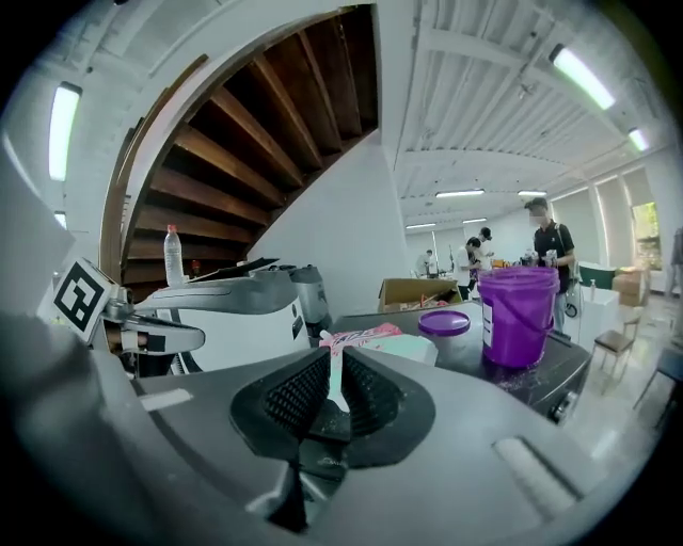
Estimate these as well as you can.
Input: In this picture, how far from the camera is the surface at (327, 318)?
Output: 1.276 meters
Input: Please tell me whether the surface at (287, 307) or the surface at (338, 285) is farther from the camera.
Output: the surface at (338, 285)
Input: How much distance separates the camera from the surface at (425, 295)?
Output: 1.014 meters
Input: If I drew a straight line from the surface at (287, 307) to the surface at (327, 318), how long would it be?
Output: 0.792 meters
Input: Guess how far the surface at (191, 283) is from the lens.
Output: 0.410 meters
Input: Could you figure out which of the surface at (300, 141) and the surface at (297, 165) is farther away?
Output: the surface at (297, 165)
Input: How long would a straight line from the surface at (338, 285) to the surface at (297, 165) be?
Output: 1.220 meters
